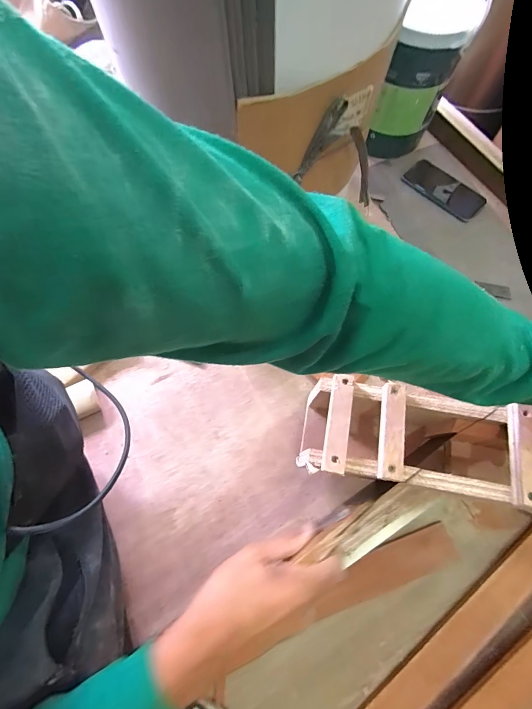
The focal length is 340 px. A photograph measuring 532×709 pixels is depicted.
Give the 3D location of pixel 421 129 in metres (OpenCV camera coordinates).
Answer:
(0.289, -0.419, 0.629)

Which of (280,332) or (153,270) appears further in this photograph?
(280,332)

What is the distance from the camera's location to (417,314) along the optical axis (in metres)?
0.198

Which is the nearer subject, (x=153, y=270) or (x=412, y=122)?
(x=153, y=270)

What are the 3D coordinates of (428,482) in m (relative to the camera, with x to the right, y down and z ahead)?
(0.168, 0.133, 0.350)

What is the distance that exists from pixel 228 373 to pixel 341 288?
0.386 metres

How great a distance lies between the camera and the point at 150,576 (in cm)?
45.7

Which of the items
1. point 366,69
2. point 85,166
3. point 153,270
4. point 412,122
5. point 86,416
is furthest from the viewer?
point 412,122

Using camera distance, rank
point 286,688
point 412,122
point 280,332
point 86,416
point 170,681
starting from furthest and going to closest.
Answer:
point 286,688, point 412,122, point 86,416, point 170,681, point 280,332

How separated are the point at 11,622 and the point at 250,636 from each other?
203 millimetres

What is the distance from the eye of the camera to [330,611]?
29.20 inches

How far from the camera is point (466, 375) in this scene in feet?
0.790

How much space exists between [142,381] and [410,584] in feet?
2.341

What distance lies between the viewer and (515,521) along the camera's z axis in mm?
773

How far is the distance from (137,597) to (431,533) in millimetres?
641

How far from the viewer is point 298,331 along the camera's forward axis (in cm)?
19.1

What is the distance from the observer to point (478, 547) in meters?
0.766

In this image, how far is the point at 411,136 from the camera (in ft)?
2.181

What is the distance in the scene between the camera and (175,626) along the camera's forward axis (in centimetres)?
28.8

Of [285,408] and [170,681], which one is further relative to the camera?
[285,408]

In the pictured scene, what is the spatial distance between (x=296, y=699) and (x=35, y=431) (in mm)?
796

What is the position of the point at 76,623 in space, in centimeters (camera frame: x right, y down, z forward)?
(-17.7, 25.1, 31.5)

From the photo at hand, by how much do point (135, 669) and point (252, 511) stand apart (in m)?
0.234
